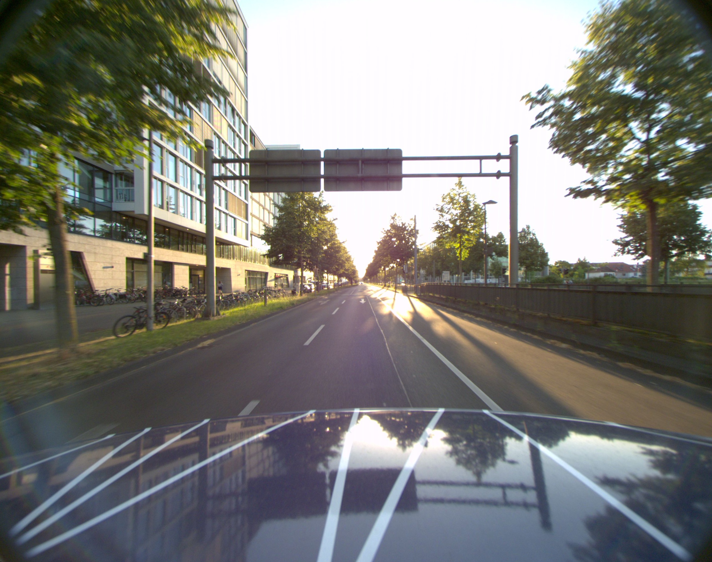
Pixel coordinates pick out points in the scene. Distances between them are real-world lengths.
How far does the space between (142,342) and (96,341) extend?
278 centimetres

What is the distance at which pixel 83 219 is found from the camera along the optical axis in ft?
19.9

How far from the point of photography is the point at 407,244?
1380 inches

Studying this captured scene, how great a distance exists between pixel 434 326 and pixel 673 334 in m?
5.52

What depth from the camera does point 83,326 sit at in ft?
34.7

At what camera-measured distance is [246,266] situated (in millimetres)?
40906

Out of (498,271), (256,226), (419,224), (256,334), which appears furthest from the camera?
(498,271)

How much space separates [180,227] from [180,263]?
3.91 metres

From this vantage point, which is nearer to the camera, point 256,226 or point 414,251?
point 414,251

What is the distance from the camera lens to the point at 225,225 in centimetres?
3114

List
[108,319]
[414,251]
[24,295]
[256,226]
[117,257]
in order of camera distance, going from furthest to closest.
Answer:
[256,226] → [414,251] → [117,257] → [24,295] → [108,319]

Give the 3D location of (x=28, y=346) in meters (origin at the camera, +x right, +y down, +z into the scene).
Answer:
(-9.72, 1.86, 7.39)

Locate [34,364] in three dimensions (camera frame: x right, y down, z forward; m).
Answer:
(-6.87, 1.71, 5.32)

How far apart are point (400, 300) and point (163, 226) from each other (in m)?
23.6

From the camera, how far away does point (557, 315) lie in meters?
6.76

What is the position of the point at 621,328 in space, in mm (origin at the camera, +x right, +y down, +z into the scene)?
(5424, 924, 5135)

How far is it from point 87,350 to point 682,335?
12532mm

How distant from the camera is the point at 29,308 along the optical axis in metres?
14.2

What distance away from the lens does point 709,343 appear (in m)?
3.79

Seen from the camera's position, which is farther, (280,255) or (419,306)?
(280,255)

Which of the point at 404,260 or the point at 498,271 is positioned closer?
the point at 404,260

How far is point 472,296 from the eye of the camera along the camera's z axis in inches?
474

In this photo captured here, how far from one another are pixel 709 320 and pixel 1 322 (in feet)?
72.9
